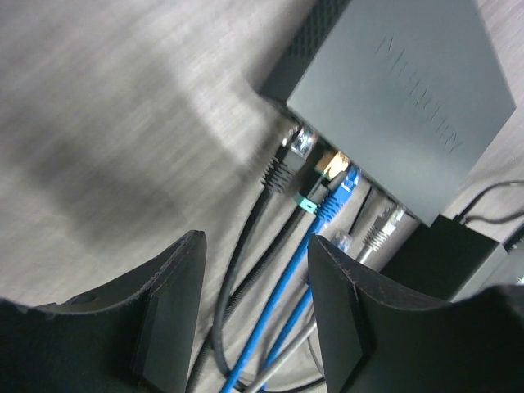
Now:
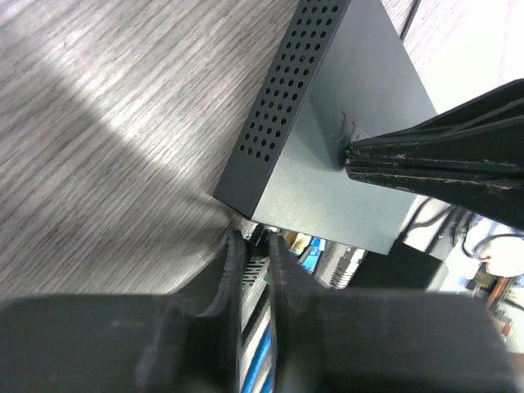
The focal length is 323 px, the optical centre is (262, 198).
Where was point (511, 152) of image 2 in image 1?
out of view
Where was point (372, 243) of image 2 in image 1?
[414, 201]
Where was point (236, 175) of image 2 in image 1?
[274, 83]
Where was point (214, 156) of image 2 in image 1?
[258, 66]
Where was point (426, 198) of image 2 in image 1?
[494, 191]
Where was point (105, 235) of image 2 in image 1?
[157, 111]
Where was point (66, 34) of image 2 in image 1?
out of view
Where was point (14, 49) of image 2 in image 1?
out of view
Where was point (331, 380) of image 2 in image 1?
on the gripper
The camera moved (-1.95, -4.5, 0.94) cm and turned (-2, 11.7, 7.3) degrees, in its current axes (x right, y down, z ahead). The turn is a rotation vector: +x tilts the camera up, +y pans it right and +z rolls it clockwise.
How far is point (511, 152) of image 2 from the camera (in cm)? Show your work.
In image 1: out of view, so can't triangulate
Estimated depth: about 9.4 cm
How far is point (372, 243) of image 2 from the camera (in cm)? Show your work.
In image 1: (414, 201)
Lens distortion: small
Without the rotation = (414, 201) rotated by (2, -11.7, -7.3) degrees = (338, 176)
Disparity in y = 176 - 243 = -67 px
Pixels from centre = 176 - 198 = -22 px
Depth = (focal length * move down - pixels from centre * move ahead) / disparity = (323 * (-4.5) - (-22) * 0.94) / (-67) = (-1453.5 - (-20.68)) / (-67) = -1432.82 / (-67) = 21.4 cm
